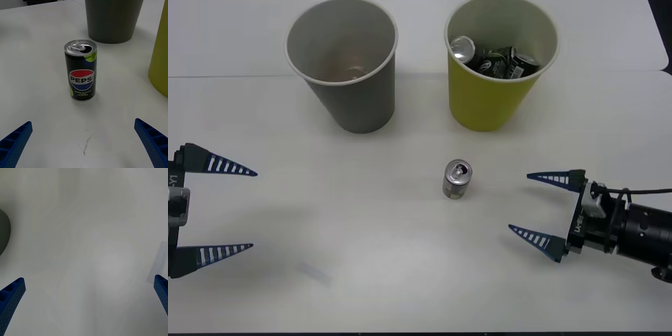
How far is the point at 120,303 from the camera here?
0.324m

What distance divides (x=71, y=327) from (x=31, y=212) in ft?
0.873

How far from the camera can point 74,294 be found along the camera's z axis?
0.349m

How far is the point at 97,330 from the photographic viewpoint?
0.322 metres

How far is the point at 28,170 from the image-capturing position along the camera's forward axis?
1.464ft

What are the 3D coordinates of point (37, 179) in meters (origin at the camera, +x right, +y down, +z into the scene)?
(-0.120, -0.187, 0.433)

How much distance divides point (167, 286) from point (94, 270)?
214mm

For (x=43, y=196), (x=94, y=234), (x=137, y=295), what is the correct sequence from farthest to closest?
(x=43, y=196) → (x=94, y=234) → (x=137, y=295)

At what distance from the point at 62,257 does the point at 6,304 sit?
0.246 metres

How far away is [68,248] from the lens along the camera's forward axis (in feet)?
1.222

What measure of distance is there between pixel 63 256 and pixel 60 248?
0.066ft

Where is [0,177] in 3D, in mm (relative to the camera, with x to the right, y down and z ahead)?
(-230, -205, 465)

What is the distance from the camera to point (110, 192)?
1.230 feet

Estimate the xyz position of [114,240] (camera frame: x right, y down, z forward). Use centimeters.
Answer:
(6.3, -2.3, 35.2)

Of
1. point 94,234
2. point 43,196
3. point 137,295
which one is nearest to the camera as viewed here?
point 137,295

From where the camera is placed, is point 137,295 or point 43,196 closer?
point 137,295

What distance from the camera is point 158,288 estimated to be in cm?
14.7

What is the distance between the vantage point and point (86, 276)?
0.350 metres

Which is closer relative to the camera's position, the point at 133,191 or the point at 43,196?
the point at 133,191

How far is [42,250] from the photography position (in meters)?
0.387

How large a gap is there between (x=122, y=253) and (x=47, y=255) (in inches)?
6.24

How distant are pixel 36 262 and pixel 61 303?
0.336ft

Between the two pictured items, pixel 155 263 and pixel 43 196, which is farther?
pixel 43 196
